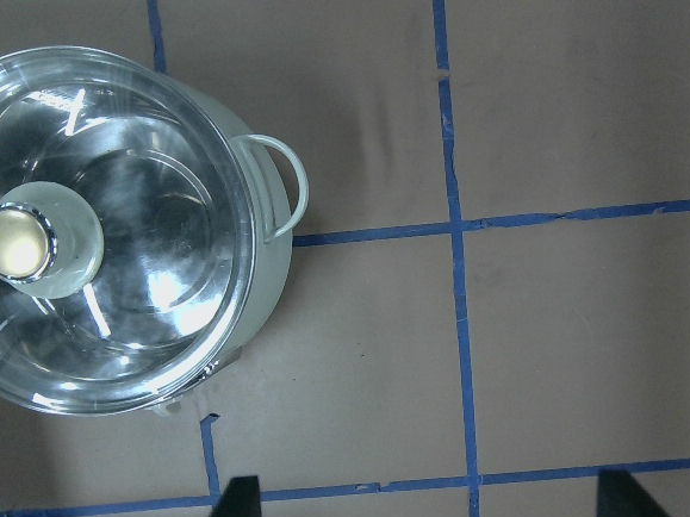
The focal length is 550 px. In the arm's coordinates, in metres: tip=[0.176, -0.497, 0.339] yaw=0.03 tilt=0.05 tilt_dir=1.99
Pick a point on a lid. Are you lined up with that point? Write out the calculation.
Lid: pixel (93, 124)
Going straight down, the gripper lands at: (405, 324)
Gap right in the image ≈ -0.239 m
Gap up in the image ≈ 0.172 m
Image right, in the arm's axes = (cos(yaw), sin(yaw)) = (cos(0.03), sin(0.03)) = (1.000, 0.030)
Image up, in the arm's axes = (-sin(yaw), cos(yaw)) = (-0.030, 1.000)
Move = gap right * image right + gap up * image up = -0.239 * (1.000, 0.030) + 0.172 * (-0.030, 1.000) = (-0.244, 0.165) m
Goal = tip + move = (0.176, -0.497) + (-0.244, 0.165) = (-0.068, -0.332) m
Length of the move = sqrt((-0.244)^2 + 0.165^2) = 0.295 m
Lined up (within 0.02 m)? 0.295 >= 0.02, so no
